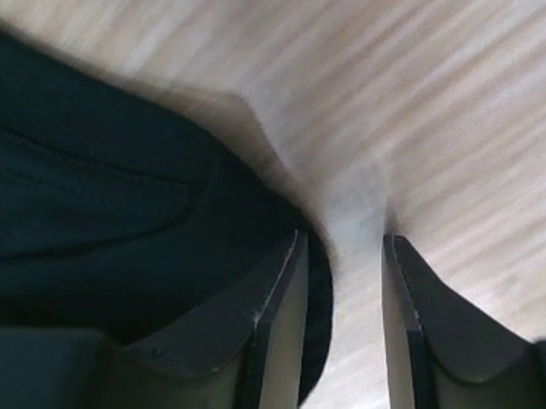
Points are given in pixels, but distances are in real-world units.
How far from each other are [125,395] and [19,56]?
11.1 cm

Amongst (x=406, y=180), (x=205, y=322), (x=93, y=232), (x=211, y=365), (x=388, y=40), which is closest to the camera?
(x=211, y=365)

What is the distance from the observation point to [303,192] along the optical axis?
5.79 inches

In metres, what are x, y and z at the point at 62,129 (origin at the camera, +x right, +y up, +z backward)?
(-0.048, 0.017, -0.146)

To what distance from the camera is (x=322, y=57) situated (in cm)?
12.4

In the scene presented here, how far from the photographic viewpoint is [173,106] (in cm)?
13.8

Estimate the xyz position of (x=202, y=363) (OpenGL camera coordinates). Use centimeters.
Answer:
(-0.7, -1.7, -6.8)

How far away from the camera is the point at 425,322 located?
0.085 m

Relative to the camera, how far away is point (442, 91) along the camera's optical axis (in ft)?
0.405

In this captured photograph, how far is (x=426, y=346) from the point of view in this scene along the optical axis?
7.6cm

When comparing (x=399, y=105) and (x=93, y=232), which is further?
(x=93, y=232)

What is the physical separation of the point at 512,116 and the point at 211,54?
0.066 m

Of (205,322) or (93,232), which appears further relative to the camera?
(93,232)

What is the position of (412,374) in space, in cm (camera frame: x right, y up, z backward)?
(1.8, -2.2, -7.8)

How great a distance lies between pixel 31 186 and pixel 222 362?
10.3cm

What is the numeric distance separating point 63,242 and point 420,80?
10.0 centimetres

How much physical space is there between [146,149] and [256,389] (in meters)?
0.080

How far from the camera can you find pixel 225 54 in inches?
5.02

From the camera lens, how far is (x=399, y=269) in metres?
0.111

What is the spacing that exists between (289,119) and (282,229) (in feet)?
0.101

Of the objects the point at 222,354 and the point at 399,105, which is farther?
the point at 399,105

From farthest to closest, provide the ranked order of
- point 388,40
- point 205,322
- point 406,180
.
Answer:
point 406,180 → point 388,40 → point 205,322

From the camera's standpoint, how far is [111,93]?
13.8 cm
